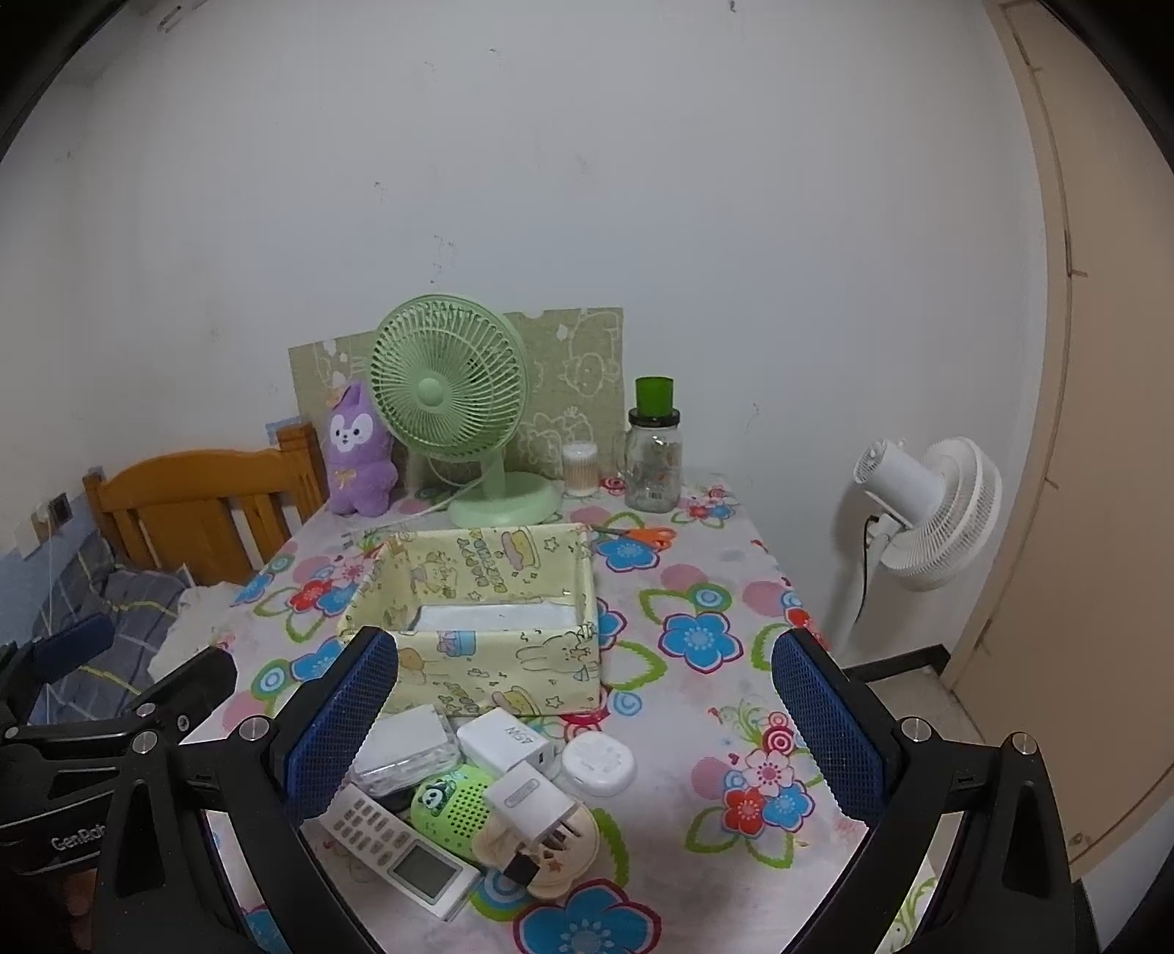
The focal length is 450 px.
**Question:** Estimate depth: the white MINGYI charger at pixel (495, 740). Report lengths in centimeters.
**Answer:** 28.9 cm.

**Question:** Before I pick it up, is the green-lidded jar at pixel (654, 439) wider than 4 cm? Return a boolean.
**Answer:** True

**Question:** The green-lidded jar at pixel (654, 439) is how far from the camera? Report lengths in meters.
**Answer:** 0.609 m.

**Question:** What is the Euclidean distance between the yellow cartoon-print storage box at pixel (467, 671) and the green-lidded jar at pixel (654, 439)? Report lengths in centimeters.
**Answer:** 40.9 cm.

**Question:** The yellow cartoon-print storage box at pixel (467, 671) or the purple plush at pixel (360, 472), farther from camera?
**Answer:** The purple plush.

